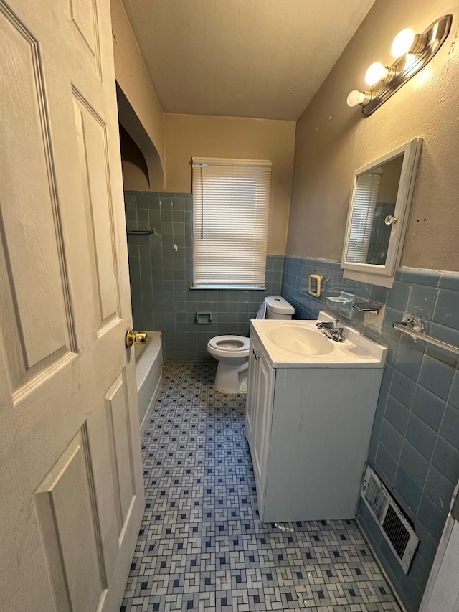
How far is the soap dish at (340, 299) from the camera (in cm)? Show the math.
Endpoints: (327, 296), (353, 302)
Real size ≈ 15.2 cm
Size in the image = √((353 - 327)² + (302 - 296)²) = 27 px
Focal length ≈ 240 px
Depth = focal length × real size / size in the image = 240 × 15.2 / 27 = 135.1 cm
